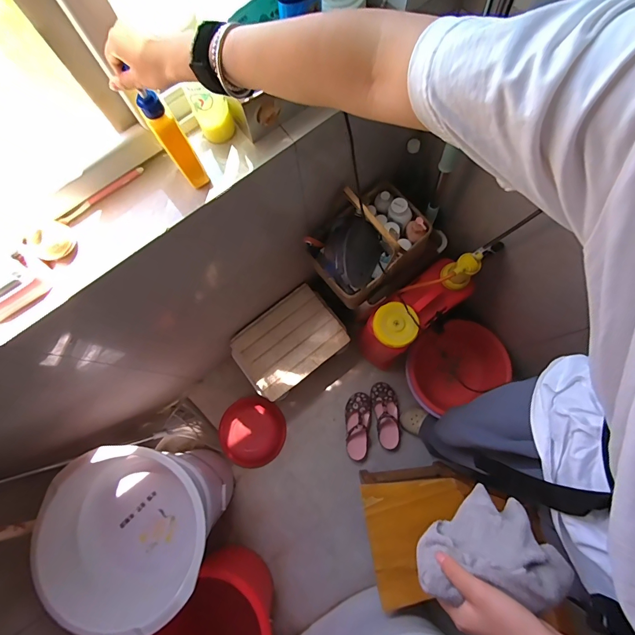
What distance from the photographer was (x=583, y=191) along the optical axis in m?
0.210

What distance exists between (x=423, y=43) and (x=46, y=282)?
63.2 centimetres

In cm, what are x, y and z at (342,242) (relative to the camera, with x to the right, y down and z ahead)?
(6.2, -18.9, 88.4)

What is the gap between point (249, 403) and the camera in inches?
51.40

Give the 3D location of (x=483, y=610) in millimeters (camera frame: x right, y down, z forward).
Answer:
(160, 282, 341)

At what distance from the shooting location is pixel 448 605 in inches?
14.70

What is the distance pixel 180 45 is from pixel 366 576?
1.478 m

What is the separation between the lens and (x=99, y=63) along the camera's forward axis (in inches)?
18.63

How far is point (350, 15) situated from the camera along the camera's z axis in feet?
0.845

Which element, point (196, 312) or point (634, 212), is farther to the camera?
point (196, 312)

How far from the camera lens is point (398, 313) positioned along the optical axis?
0.970 meters

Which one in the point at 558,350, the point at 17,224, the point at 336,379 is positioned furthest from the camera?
the point at 336,379

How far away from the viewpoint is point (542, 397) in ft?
1.633

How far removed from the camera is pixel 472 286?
1.029 meters

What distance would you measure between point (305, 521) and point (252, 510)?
197 mm

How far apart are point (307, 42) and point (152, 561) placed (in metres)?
1.152

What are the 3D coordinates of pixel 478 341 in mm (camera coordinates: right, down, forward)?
(664, 99, 1456)

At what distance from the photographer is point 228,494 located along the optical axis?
1194 mm

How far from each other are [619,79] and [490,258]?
2.863ft

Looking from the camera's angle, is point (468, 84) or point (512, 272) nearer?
point (468, 84)

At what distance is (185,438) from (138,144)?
1.040 m

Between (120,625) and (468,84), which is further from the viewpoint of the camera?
(120,625)

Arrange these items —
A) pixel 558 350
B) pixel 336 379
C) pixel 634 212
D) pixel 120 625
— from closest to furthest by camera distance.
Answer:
pixel 634 212 → pixel 120 625 → pixel 558 350 → pixel 336 379
